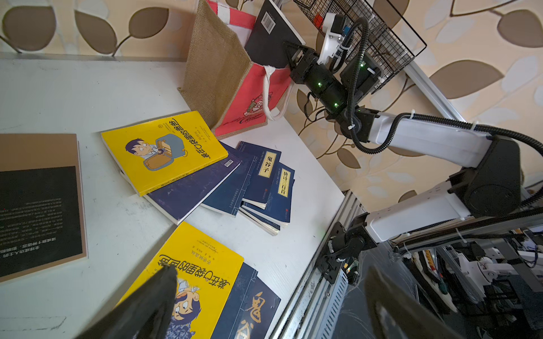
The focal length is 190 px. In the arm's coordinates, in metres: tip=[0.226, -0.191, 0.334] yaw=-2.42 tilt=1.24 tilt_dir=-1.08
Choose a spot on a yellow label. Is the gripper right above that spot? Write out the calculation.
Yellow label: at (266, 167)
Spot straight below the gripper: (162, 319)
Offset right in the picture ≈ 0.151 m
Offset up in the picture ≈ 0.319 m
Picture right, in the arm's axes = (cos(yaw), sin(yaw)) = (cos(-2.42), sin(-2.42)) = (-0.751, -0.661)
Picture up, in the arm's axes = (-sin(yaw), cos(yaw)) = (0.661, -0.751)
Move = offset right * picture right + offset up * picture up = 0.151 * (-0.751, -0.661) + 0.319 * (0.661, -0.751) = (0.097, -0.339) m
New position = tip + move = (0.226, -0.191) + (0.097, -0.339) = (0.323, -0.530) m
Distance to move = sqrt(0.097^2 + (-0.339)^2) = 0.353 m
Lined up (within 0.02 m)? 0.353 >= 0.02, so no
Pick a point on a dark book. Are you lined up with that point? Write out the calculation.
Dark book: at (223, 200)
Spot straight below the gripper: (162, 319)
Offset right in the picture ≈ 0.054 m
Offset up in the picture ≈ 0.202 m
Picture right, in the arm's axes = (cos(yaw), sin(yaw)) = (cos(-2.42), sin(-2.42)) = (-0.751, -0.661)
Picture up, in the arm's axes = (-sin(yaw), cos(yaw)) = (0.661, -0.751)
Move = offset right * picture right + offset up * picture up = 0.054 * (-0.751, -0.661) + 0.202 * (0.661, -0.751) = (0.093, -0.187) m
New position = tip + move = (0.226, -0.191) + (0.093, -0.187) = (0.319, -0.378) m
Distance to move = sqrt(0.093^2 + (-0.187)^2) = 0.209 m
Lined up (within 0.02 m)? 0.209 >= 0.02, so no
